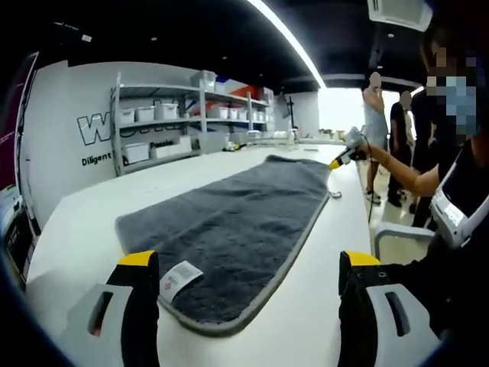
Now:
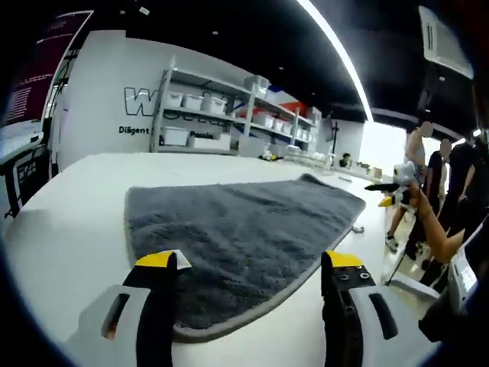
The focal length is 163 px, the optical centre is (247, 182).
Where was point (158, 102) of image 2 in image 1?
[112, 123]
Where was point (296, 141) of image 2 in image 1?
[254, 125]
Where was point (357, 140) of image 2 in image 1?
[314, 109]
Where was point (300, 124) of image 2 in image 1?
[254, 107]
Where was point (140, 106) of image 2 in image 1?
[96, 132]
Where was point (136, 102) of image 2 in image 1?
[91, 129]
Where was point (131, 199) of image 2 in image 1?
[123, 230]
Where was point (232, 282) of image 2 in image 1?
[239, 272]
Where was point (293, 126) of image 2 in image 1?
[247, 111]
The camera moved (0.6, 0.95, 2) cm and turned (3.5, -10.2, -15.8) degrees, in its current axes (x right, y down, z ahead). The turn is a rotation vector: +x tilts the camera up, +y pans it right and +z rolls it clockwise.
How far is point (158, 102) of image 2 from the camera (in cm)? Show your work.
Match in image 1: (112, 123)
Lens distortion: too large to triangulate
Depth by eye ≈ 210.1 cm
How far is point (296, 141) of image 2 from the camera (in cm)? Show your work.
Match in image 1: (254, 125)
Lens distortion: small
Corrected for the turn = (254, 125) rotated by (-3.5, 10.2, 15.8) degrees = (297, 142)
Shift in x = 297 - 296 = 1 px, too small to triangulate
Depth by eye ≈ 475.8 cm
